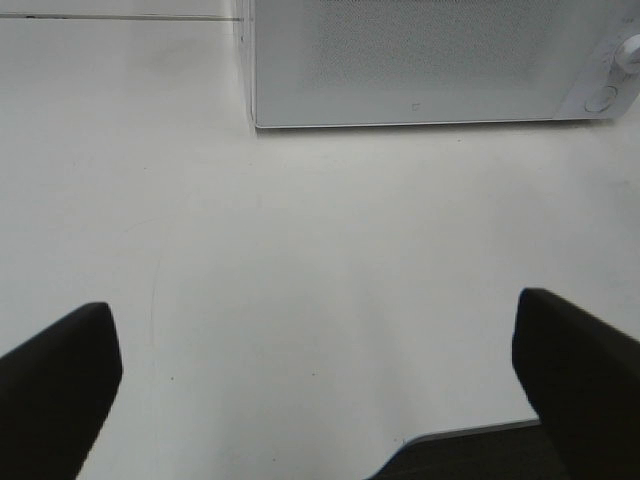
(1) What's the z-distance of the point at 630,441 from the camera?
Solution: It's about 82 millimetres away.
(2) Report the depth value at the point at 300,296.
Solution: Somewhere near 413 millimetres.
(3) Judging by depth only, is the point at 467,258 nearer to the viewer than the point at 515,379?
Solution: No
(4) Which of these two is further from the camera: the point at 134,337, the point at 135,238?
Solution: It's the point at 135,238.
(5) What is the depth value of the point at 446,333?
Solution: That's 403 millimetres.
